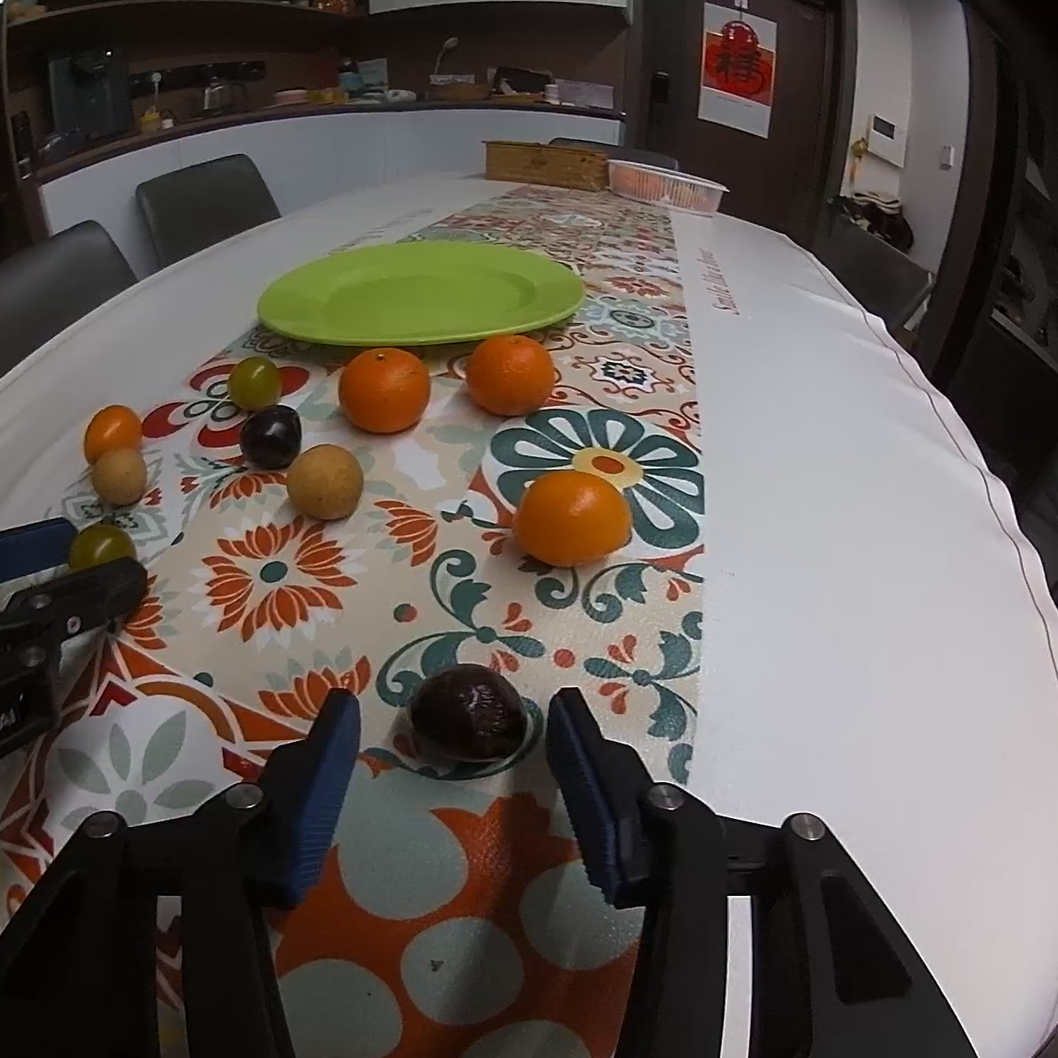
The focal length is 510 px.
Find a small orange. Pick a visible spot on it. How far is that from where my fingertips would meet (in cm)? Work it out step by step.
Where the fingertips would meet: pixel (458, 703), depth ≈ 12.9 cm
Small orange: pixel (385, 386), depth ≈ 19.8 cm
Ahead = object depth − fingertip depth = 19.8 − 12.9 = 6.9 cm
Right of the fingertips ≈ -2.9 cm
Down from the fingertips ≈ -10.9 cm
Distance = √(ahead² + right² + down²) = √(6.9² + (-2.9)² + (-10.9)²) = 13.2 cm
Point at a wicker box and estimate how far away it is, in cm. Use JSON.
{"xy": [512, 160], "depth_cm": 82.9}
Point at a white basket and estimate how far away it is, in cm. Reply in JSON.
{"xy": [644, 183], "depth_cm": 74.4}
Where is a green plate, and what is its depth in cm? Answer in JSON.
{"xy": [416, 290], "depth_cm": 33.0}
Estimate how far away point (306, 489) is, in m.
0.171
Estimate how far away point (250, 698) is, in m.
0.137
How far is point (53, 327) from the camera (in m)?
0.603
